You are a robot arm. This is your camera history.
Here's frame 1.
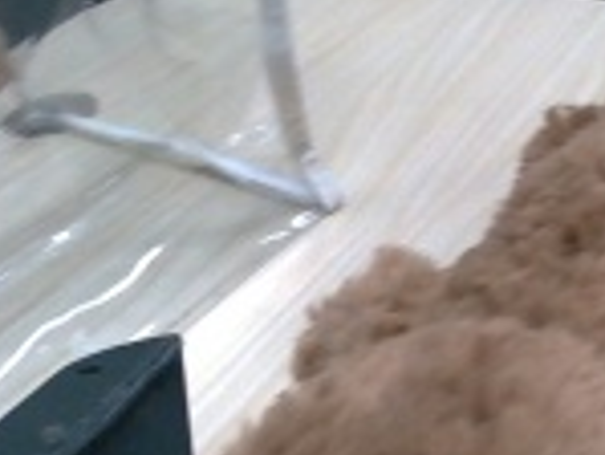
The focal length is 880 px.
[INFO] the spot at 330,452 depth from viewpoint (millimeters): 135
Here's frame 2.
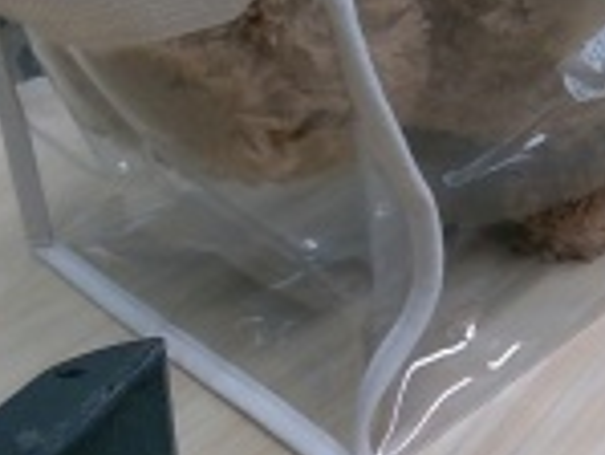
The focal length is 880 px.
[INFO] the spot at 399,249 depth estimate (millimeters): 246
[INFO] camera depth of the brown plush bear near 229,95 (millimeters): 241
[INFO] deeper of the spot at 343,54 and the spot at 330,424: spot at 330,424
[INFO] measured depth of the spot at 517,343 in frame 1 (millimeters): 147
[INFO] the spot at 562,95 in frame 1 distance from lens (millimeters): 454
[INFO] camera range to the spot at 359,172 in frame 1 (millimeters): 422
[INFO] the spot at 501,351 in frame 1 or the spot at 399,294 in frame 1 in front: spot at 501,351 in frame 1
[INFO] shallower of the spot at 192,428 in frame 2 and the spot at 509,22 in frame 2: spot at 509,22 in frame 2
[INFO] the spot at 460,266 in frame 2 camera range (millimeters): 364
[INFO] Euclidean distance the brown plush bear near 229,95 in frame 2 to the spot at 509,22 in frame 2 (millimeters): 87
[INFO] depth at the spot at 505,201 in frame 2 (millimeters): 331
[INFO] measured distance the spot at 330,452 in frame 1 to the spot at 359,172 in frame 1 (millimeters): 295
